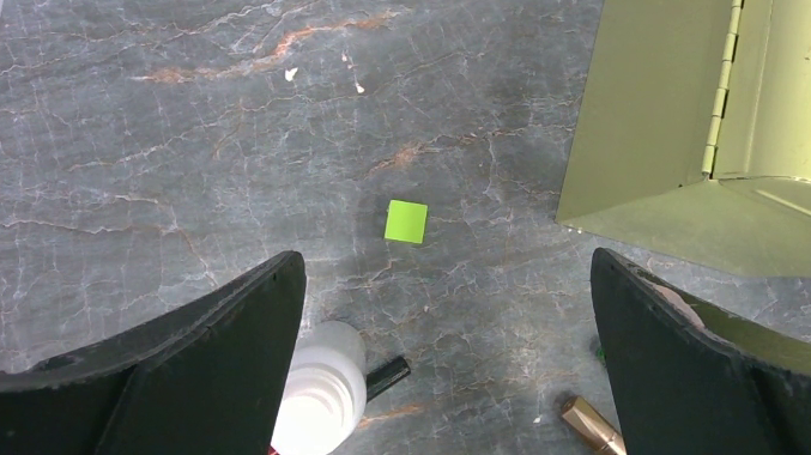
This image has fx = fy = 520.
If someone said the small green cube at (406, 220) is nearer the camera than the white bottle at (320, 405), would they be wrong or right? wrong
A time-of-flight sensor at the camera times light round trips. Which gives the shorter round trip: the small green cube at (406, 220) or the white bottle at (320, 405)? the white bottle
